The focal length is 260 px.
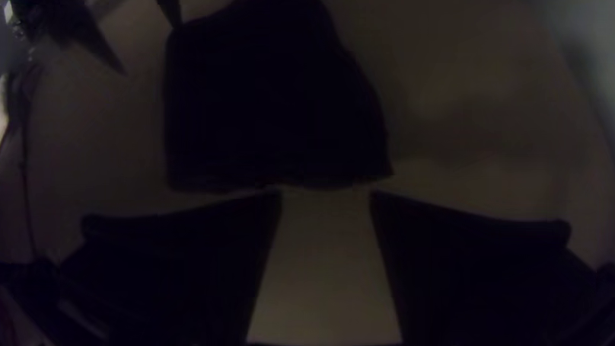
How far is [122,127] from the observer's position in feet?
0.691

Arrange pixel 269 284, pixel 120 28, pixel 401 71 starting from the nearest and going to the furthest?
pixel 269 284 → pixel 401 71 → pixel 120 28

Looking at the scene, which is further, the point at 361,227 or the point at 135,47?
the point at 135,47

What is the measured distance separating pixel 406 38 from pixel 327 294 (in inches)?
9.12

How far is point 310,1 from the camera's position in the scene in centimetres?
18.8

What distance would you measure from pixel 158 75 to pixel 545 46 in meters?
0.465

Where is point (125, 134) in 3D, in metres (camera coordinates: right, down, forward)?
(-0.178, -0.029, 0.209)

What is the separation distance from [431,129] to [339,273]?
13.4 cm

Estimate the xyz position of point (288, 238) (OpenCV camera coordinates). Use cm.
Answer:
(-1.4, 4.7, 18.6)

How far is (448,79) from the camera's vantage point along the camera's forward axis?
200mm

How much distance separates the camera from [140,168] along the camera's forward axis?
0.202 meters

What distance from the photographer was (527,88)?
194mm

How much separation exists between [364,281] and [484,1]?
340 mm

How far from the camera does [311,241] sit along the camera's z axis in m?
0.184

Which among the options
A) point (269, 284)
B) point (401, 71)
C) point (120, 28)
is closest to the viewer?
point (269, 284)

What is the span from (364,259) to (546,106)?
253 mm

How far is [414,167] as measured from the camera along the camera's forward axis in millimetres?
189

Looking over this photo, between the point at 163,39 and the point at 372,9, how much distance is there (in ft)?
0.750

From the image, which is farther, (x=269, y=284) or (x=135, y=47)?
(x=135, y=47)

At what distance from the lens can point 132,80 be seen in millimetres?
220

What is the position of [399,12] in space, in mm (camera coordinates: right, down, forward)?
(92, -160, 217)

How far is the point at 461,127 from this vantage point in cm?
19.2

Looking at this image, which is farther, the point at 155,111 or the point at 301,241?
the point at 155,111
